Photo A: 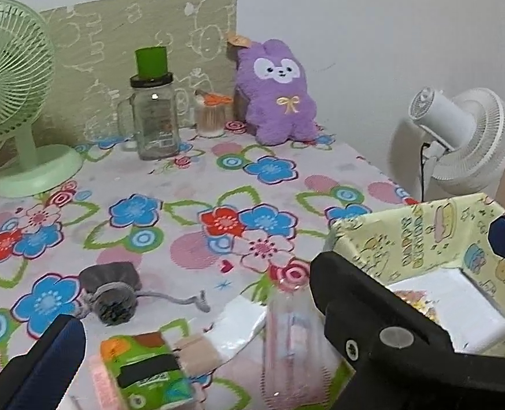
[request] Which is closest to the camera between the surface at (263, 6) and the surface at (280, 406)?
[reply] surface at (280, 406)
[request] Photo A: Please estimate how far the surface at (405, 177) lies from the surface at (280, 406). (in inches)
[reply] 36.3
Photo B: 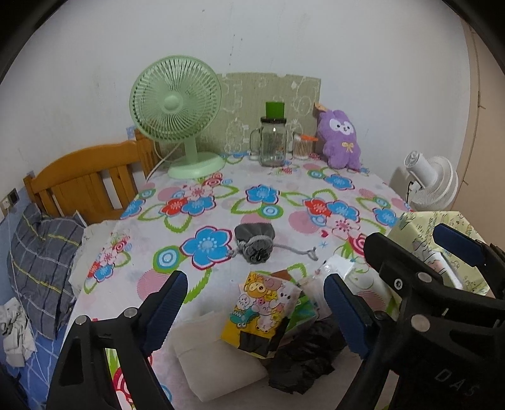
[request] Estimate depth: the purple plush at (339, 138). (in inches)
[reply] 20.4
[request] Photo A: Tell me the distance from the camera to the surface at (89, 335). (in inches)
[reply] 11.2
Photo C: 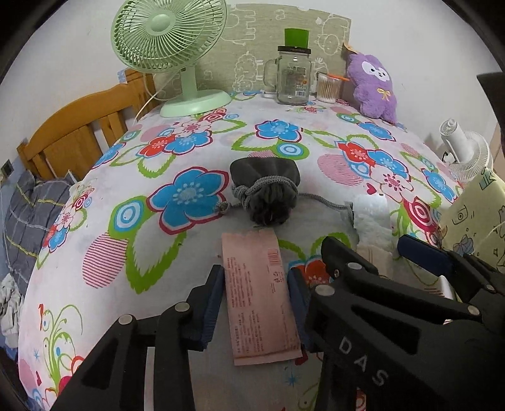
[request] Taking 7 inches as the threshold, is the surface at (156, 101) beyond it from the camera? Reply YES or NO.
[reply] YES
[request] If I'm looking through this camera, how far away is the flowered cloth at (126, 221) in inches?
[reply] 6.3
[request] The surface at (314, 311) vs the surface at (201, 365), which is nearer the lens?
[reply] surface at (314, 311)
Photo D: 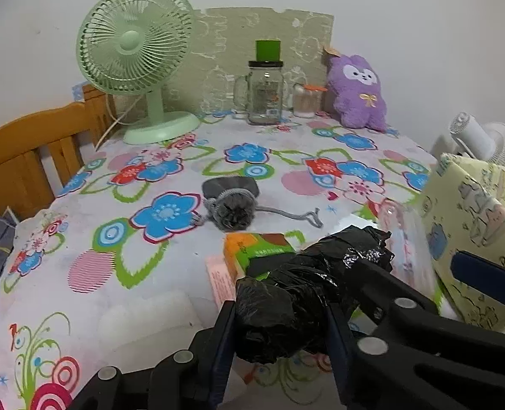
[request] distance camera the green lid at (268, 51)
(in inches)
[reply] 18.1
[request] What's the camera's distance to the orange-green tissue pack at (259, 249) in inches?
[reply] 7.2
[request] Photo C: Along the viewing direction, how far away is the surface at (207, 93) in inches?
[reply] 15.2
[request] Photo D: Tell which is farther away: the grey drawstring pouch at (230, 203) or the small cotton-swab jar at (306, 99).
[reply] small cotton-swab jar
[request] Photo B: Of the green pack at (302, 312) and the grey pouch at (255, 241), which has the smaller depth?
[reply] green pack
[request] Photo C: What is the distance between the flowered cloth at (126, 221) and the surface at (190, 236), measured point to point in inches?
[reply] 3.0
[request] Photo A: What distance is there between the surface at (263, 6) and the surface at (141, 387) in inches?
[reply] 27.0
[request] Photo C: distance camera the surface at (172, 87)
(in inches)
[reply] 16.8
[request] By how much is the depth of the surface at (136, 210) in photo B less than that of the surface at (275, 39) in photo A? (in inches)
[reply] 12.0
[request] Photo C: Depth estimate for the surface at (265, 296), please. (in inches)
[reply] 4.3
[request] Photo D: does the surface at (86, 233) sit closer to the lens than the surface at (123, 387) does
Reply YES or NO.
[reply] NO
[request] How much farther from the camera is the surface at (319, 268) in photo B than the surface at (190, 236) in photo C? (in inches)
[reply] 3.8
